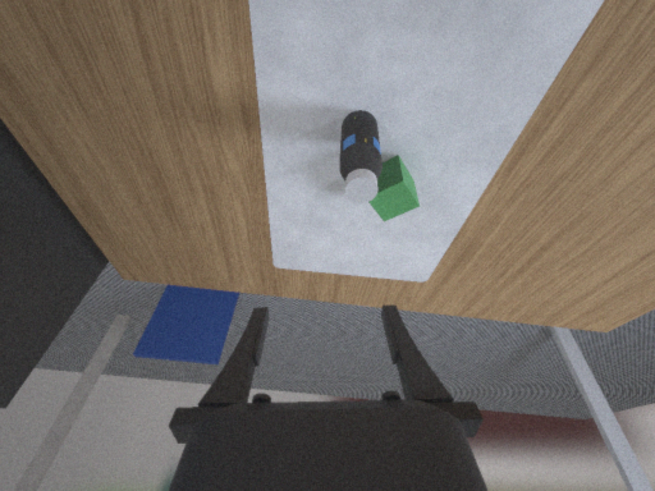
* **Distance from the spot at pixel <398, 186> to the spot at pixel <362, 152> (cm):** 8.4cm
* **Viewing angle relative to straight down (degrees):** 49°
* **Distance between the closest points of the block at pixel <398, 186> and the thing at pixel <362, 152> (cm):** 3.6cm
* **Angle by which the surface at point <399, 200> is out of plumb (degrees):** 90°
